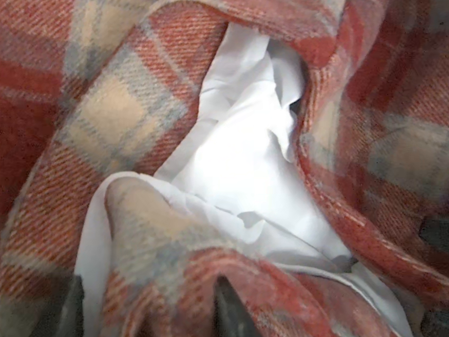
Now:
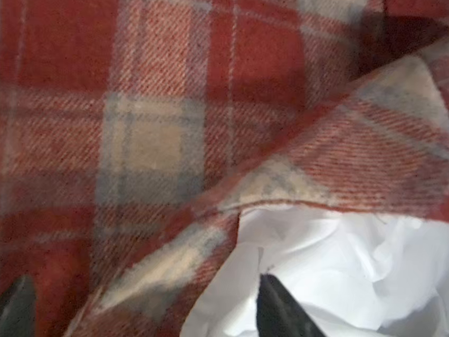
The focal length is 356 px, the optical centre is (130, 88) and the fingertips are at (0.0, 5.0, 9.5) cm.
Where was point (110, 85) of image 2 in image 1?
out of view
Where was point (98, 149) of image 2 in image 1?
[70, 23]
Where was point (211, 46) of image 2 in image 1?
out of view
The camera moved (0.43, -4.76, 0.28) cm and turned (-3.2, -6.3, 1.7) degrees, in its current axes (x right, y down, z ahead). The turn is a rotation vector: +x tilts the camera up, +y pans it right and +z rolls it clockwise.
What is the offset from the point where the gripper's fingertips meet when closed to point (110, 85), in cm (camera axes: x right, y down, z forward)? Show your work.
Same point in image 1: out of view, so can't triangulate
Estimated depth ≈ 13.7 cm
Right of the camera = (x − centre x) × depth ÷ focal length = (110 − 130) × 13.7 ÷ 356 = -0.8 cm
Down from the camera = (y − centre y) × depth ÷ focal length = (85 − 88) × 13.7 ÷ 356 = -0.1 cm
Offset = (right, down, depth) − fingertips = (-0.8, -0.1, 13.7) − (0.0, 5.0, 9.5) = (-0.8, -5.1, 4.2) cm
If I closed now, would that point be between the fingertips? no
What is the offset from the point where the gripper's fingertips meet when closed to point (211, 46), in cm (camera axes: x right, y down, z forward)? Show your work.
Same point in image 1: out of view, so can't triangulate
Estimated depth ≈ 15.0 cm
Right of the camera ≈ 3.4 cm
Down from the camera ≈ -1.6 cm
Offset = (right, down, depth) − fingertips = (3.4, -1.6, 15.0) − (0.0, 5.0, 9.5) = (3.4, -6.6, 5.5) cm
If I closed now, would that point be between the fingertips? no
